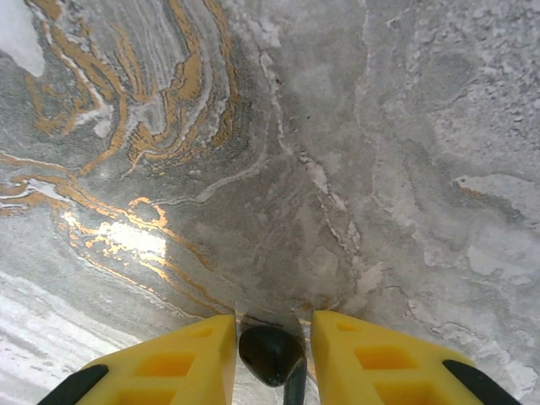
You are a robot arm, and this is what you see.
Q: What is the direct line distance between the surface at column 107, row 254 and the surface at column 397, row 362?
(a) 17 mm
(b) 74 mm
(c) 36 mm
(d) 8 mm
A: (b)
Q: What distance separates the surface at column 503, row 161 from the camera?
(a) 111 mm
(b) 79 mm
A: (b)
Q: Please report the distance between the lens and the surface at column 216, row 240.
(a) 40 mm
(b) 85 mm
(c) 178 mm
A: (b)
Q: Looking at this photo, what's the depth of the surface at column 75, row 207?
(a) 134 mm
(b) 81 mm
(c) 49 mm
A: (b)
Q: How far does the surface at column 397, row 362 lie from the point of view of this shot?
(a) 14 mm
(b) 24 mm
(c) 41 mm
(d) 70 mm
A: (d)
Q: distance camera the surface at column 159, row 98
(a) 182 mm
(b) 116 mm
(c) 73 mm
(d) 287 mm
A: (c)
